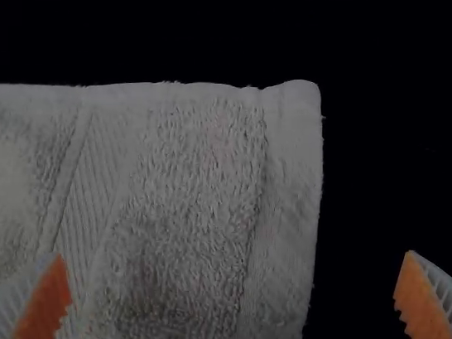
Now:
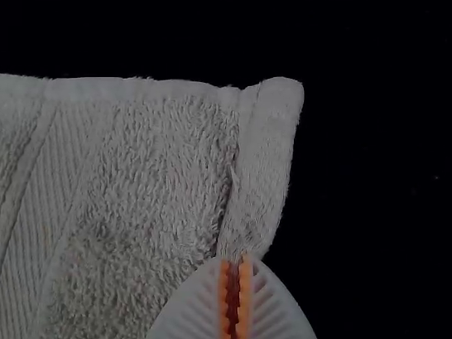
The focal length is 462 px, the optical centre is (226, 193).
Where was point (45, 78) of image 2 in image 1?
[77, 86]
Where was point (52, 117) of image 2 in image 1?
[89, 121]
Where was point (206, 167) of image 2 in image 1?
[237, 157]
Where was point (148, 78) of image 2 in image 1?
[175, 82]
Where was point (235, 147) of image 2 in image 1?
[262, 138]
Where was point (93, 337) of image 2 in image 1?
[142, 314]
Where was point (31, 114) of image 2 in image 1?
[68, 120]
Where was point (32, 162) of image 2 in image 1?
[74, 163]
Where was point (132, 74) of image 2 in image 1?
[160, 78]
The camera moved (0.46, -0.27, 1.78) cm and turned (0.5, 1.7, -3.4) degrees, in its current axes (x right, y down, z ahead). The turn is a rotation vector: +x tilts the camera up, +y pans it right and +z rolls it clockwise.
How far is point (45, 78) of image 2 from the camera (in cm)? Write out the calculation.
Same point in image 1: (77, 86)
Lens distortion: too large to triangulate
Estimated depth ≈ 14.8 cm
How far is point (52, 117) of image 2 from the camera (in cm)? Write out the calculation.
Same point in image 1: (89, 121)
Lens distortion: too large to triangulate
Estimated depth ≈ 14.0 cm
